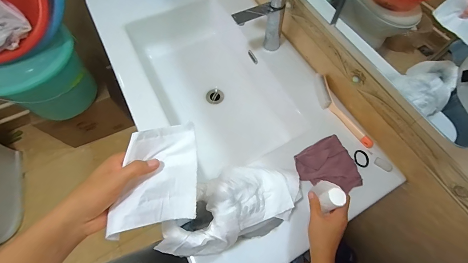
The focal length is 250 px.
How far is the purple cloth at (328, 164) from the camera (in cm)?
58.1
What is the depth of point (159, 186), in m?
0.315
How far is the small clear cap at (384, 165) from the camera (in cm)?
59.2
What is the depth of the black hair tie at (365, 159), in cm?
60.3
